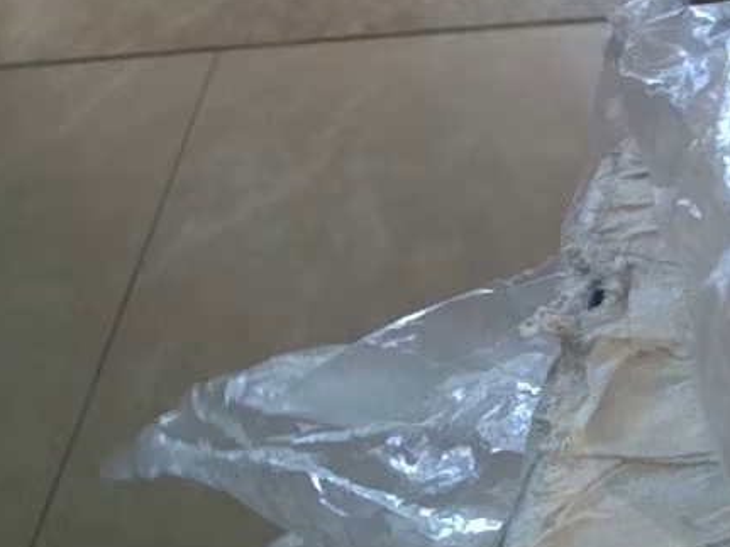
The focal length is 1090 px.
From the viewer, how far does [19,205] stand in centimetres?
122.2

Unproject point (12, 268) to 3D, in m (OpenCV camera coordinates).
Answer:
(-0.329, -0.007, 1.163)

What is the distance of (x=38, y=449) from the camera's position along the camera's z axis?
1.009 meters

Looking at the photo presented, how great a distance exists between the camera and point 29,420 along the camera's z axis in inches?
40.71

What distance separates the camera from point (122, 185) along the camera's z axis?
3.953ft

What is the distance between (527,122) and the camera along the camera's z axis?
1.105m

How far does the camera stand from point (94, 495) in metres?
0.964

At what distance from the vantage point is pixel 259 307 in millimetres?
1046

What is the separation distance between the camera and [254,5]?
4.440 ft

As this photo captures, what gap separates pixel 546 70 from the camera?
3.778 ft

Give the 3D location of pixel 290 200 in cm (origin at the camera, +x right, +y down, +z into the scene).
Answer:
(-6.7, -7.3, 112.5)
